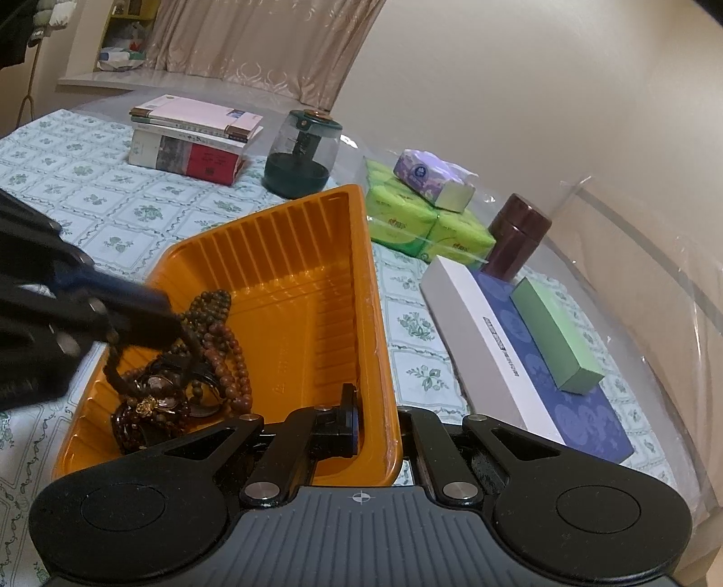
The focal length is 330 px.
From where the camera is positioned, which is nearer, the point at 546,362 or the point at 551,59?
the point at 546,362

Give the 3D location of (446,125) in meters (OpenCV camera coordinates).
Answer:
(0.365, -0.800, 1.253)

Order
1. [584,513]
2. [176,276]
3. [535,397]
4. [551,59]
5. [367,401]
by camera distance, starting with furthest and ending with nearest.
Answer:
[551,59], [535,397], [176,276], [367,401], [584,513]

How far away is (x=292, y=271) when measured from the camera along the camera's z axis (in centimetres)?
31.8

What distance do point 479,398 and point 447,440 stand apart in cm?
30.3

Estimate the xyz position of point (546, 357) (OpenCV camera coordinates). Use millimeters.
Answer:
(251, 61, 407)

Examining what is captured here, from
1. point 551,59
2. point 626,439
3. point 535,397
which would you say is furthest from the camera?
point 551,59

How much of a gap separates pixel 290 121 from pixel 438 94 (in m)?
0.969

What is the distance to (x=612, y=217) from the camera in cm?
117.0

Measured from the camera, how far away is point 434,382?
1.203 ft

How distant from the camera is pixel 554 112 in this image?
1.184m

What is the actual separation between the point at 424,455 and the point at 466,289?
40.9 centimetres

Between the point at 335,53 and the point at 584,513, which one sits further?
the point at 335,53

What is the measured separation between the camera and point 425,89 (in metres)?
1.154

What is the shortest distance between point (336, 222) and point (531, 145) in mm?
1471

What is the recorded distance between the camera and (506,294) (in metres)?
0.514

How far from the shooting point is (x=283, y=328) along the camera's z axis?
0.873 ft

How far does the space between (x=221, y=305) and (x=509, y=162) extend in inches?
59.55

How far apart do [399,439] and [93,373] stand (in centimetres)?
21.1

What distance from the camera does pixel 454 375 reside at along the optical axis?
1.276 ft

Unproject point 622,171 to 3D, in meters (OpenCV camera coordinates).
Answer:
(1.259, -0.677, 1.153)

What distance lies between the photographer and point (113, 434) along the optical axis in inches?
6.34

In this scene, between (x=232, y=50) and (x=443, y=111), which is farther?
(x=232, y=50)
